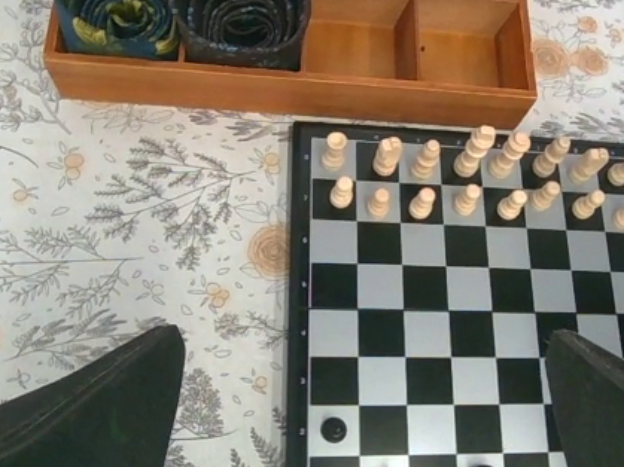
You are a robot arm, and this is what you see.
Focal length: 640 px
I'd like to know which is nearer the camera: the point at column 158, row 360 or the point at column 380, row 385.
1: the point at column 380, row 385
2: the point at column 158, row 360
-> 2: the point at column 158, row 360
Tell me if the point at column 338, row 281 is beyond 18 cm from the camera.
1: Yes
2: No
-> 1: Yes
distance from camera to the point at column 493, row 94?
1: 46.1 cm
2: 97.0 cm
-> 1: 46.1 cm
